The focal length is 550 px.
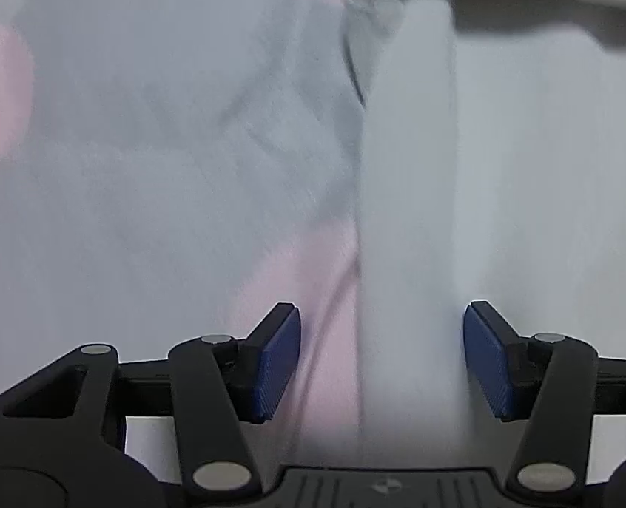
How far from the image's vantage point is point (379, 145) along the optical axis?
172 mm

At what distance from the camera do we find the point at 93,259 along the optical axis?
17.5 cm

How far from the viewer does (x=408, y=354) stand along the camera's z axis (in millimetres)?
156

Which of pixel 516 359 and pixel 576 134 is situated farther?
pixel 576 134

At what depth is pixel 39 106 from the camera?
0.186m

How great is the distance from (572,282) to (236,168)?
0.116m

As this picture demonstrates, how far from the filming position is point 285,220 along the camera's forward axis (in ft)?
0.571

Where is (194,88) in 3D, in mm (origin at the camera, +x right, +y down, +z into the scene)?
(-43, -57, 184)

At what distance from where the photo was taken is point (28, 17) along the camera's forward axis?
0.192m

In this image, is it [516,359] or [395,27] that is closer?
[516,359]

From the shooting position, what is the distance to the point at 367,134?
17.3 cm

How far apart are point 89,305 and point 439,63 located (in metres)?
0.144

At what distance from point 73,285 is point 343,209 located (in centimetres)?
9.5

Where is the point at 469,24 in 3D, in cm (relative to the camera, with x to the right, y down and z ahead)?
(5.6, -8.3, 18.1)

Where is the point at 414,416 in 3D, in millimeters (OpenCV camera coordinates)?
(28, 47, 150)

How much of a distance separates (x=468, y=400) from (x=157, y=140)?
130mm

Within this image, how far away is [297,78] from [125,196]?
72 mm

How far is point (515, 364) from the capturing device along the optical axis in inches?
3.99

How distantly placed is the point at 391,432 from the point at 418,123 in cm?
9.7

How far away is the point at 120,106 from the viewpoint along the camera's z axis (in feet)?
0.603

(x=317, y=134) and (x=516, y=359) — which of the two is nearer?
(x=516, y=359)
